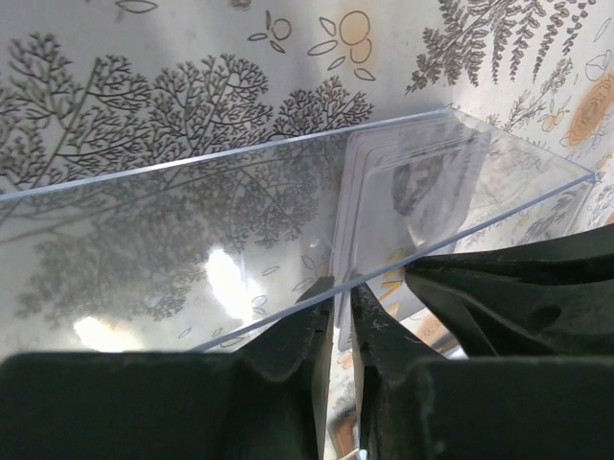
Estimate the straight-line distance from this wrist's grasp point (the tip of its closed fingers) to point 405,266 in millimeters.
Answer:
30

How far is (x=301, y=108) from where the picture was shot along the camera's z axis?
12.8cm

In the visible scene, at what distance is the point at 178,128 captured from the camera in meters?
0.112

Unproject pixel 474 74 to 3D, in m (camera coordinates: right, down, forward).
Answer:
(0.068, -0.063, 0.161)

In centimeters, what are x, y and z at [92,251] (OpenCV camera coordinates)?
(-5.8, 0.6, 11.8)

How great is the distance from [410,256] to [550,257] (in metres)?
0.056

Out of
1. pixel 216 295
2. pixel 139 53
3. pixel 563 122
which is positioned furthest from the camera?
pixel 563 122

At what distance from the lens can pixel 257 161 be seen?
13.0cm

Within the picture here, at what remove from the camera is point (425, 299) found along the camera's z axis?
153 mm

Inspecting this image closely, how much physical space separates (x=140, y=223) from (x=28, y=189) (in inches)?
1.07

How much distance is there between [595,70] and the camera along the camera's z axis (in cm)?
21.0

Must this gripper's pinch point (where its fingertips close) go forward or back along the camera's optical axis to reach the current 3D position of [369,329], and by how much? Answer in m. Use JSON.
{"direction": "back", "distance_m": 0.055}

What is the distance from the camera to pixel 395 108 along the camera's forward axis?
0.149 m

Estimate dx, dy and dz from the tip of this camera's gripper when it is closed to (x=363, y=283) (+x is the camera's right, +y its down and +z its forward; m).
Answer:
(0.007, -0.002, -0.010)

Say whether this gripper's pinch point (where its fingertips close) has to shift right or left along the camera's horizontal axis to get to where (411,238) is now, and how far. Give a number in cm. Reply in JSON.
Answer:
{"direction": "right", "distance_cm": 2.8}

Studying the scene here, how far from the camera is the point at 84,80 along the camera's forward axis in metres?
0.095

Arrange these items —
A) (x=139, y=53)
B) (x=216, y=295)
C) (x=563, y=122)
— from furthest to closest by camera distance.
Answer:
(x=563, y=122), (x=216, y=295), (x=139, y=53)

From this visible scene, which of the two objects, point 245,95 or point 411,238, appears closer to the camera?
point 245,95

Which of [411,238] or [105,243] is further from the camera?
[411,238]

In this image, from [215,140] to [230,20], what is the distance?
31mm

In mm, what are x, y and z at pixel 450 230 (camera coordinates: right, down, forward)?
(58, 0, 163)

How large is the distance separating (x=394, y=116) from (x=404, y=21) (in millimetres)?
33

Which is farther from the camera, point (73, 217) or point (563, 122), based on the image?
point (563, 122)

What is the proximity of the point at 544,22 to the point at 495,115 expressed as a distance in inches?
1.65

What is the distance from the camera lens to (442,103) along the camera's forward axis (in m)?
0.160

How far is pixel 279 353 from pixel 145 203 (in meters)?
0.063

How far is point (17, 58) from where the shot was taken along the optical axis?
88 mm
